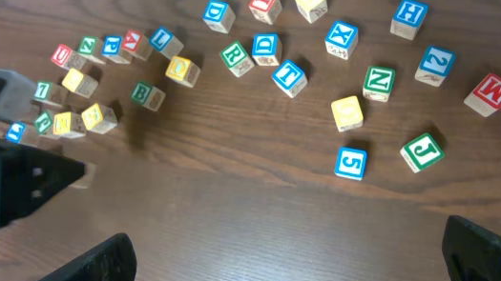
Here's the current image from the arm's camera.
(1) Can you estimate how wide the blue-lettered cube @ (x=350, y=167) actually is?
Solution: Roughly 29 millimeters.
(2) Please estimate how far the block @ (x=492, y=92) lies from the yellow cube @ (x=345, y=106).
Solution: It's about 150 millimeters.
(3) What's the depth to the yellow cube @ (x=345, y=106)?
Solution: 351 millimeters, roughly.
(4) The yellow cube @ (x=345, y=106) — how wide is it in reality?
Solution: Something like 29 millimeters.
